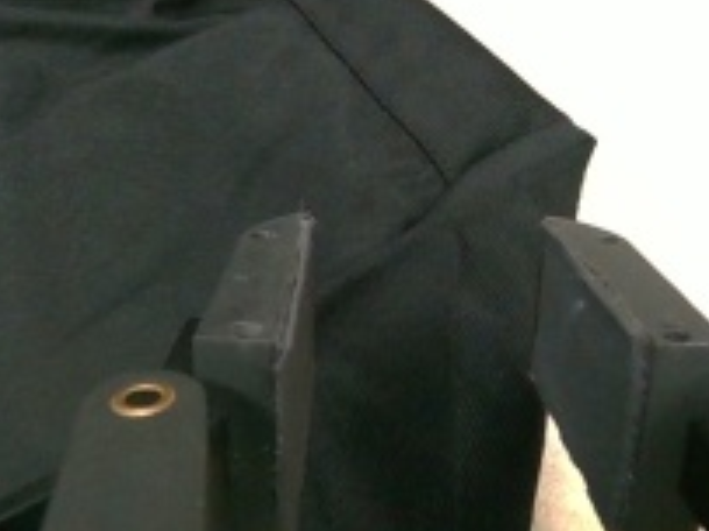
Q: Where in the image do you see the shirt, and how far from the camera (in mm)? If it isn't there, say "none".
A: (1, 158), 123 mm
